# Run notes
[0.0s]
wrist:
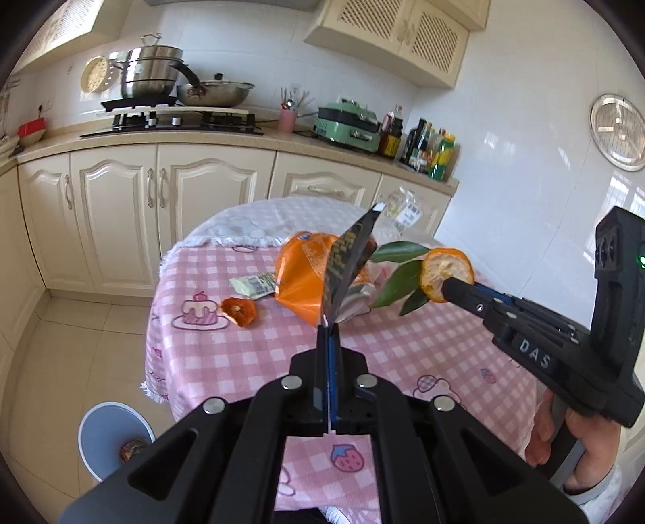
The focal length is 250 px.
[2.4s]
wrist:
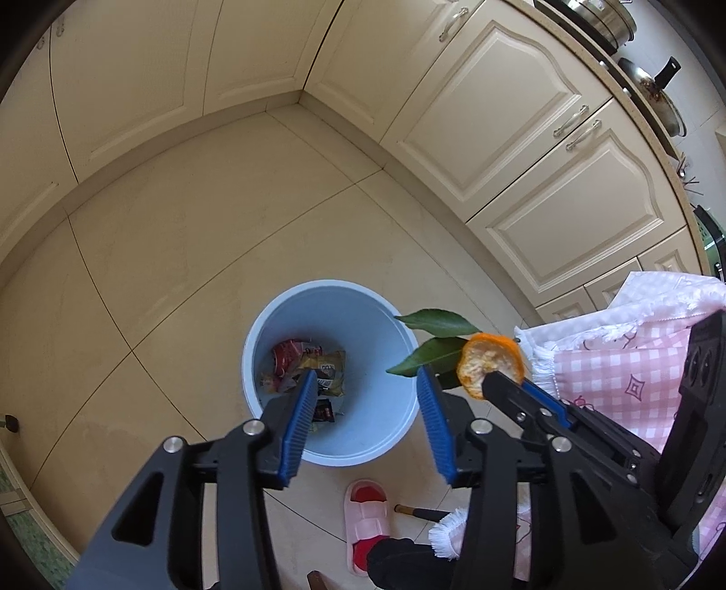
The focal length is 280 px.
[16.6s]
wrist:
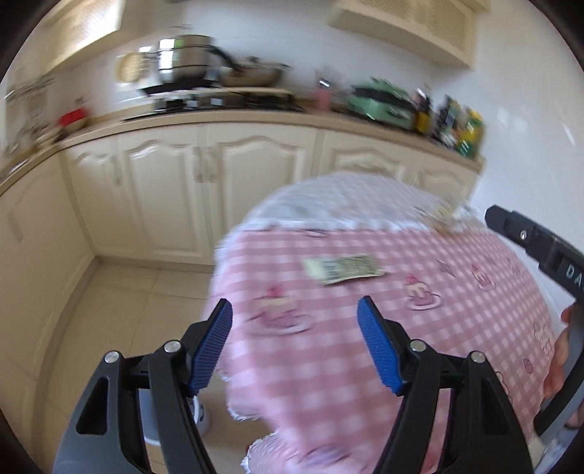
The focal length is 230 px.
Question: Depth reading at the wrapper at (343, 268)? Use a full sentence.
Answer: The wrapper at (343, 268) is at a depth of 9.5in.

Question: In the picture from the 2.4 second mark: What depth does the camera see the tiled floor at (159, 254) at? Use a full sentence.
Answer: The camera's distance to the tiled floor at (159, 254) comes out to 20.7in.

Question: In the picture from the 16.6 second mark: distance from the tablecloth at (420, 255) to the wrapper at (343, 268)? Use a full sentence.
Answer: A string stretched from the tablecloth at (420, 255) to the wrapper at (343, 268) would measure 5.0in.

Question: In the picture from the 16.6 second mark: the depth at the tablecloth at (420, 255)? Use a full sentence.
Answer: From the lens, the tablecloth at (420, 255) is about 10.9in away.

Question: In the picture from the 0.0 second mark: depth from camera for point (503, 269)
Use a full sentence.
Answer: Seen from the camera, point (503, 269) lies at a depth of 31.9in.

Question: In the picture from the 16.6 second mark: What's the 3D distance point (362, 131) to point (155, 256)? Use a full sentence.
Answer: Point (362, 131) and point (155, 256) are 44.4in apart.

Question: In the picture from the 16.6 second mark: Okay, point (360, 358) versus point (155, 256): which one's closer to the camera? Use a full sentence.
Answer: Looking at point (360, 358) and point (155, 256), the camera sits closer to point (360, 358).

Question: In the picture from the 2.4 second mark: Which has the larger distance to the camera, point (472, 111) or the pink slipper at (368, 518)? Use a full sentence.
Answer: Out of point (472, 111) and the pink slipper at (368, 518), the one further from the camera is point (472, 111).

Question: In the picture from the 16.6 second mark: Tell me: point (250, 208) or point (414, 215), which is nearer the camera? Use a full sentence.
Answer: Between point (250, 208) and point (414, 215), the one that comes first in depth is point (414, 215).

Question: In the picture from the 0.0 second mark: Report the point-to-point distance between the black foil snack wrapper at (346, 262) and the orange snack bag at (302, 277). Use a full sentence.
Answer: The Euclidean distance from the black foil snack wrapper at (346, 262) to the orange snack bag at (302, 277) measures 5.7in.

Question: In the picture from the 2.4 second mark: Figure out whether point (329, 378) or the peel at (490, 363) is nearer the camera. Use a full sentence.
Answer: Measured from the camera, the closer of the peel at (490, 363) and point (329, 378) is the peel at (490, 363).

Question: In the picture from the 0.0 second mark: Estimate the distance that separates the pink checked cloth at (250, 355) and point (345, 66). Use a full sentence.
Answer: The straight-line distance between the pink checked cloth at (250, 355) and point (345, 66) is 58.2in.

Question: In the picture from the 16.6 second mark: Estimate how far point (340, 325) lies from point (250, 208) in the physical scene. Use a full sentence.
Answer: The vector from point (250, 208) to point (340, 325) has a length of 30.2in.

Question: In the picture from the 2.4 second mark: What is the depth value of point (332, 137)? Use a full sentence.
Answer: The distance between the lens and point (332, 137) is 36.6in.

